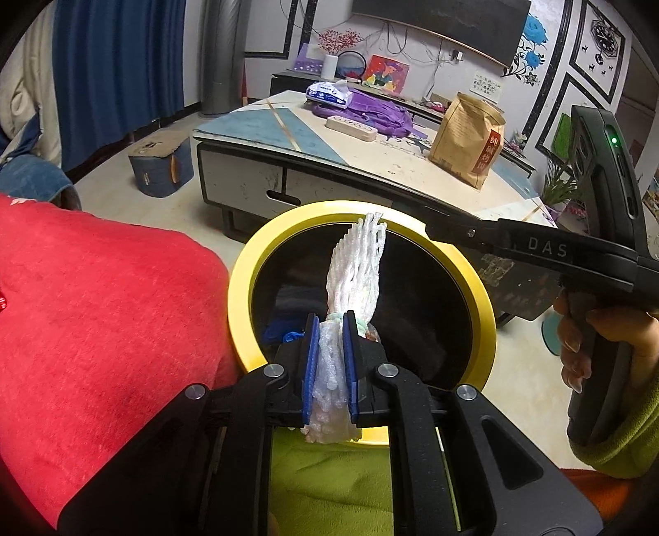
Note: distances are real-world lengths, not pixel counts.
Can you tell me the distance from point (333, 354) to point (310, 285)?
262 mm

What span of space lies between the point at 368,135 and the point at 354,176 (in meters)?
0.211

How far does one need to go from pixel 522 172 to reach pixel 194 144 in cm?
223.3

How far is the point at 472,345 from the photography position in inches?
8.77

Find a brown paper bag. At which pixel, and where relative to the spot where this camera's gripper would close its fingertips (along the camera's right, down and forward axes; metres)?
[470, 136], offset (0.388, -0.380, 0.426)

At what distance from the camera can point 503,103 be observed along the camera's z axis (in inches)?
51.23

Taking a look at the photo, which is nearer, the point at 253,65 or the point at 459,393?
the point at 459,393

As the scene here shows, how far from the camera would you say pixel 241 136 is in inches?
23.49

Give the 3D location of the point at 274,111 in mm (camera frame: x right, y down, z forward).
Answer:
(-197, -540, 777)

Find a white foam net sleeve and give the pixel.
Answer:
(354, 264)

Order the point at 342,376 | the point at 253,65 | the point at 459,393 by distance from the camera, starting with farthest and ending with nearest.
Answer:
the point at 253,65, the point at 342,376, the point at 459,393

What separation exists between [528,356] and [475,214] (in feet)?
2.438

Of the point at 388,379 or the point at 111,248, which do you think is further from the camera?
the point at 111,248

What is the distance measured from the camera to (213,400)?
0.063 metres

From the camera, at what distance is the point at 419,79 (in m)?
1.455

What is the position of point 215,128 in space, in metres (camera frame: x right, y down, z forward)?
(-0.335, -0.395, 0.620)

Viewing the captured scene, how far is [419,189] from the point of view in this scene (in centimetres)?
55.5

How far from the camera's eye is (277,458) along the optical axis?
0.750 ft

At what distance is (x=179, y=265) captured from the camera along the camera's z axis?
0.151 metres
